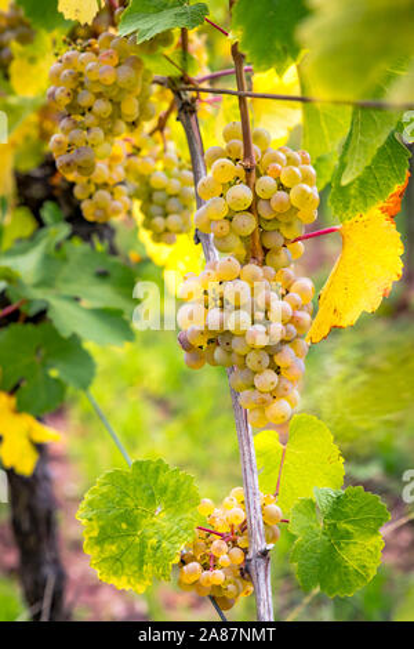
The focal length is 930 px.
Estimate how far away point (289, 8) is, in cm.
46.7
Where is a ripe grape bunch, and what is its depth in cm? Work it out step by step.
Location: (98, 118)
Opposite edges: (91, 220), (104, 32)
Apparent size = √((104 - 91)² + (220 - 32)²) = 188 px
Real size ≈ 12.4 cm
Depth = focal length × real size / apparent size = 930 × 12.4 / 188 = 61.3 cm
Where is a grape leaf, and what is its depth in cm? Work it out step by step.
Location: (362, 268)
Opposite edges: (318, 341), (407, 177)
Apparent size = √((407 - 318)² + (341 - 177)²) = 187 px
Real size ≈ 11.4 cm
Depth = focal length × real size / apparent size = 930 × 11.4 / 187 = 56.7 cm
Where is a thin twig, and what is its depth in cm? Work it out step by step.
Location: (242, 424)
Opposite edges: (180, 93), (271, 619)
Apparent size = √((271 - 180)² + (619 - 93)²) = 534 px
Real size ≈ 30.5 cm
Depth = focal length × real size / apparent size = 930 × 30.5 / 534 = 53.1 cm
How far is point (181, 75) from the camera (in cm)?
61.8
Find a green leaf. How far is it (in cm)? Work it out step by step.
Location: (138, 522)
Opposite edges: (105, 580), (169, 467)
Apparent size = √((169 - 105)² + (580 - 467)²) = 130 px
Real size ≈ 7.7 cm
Depth = focal length × real size / apparent size = 930 × 7.7 / 130 = 55.1 cm
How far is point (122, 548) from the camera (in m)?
0.552
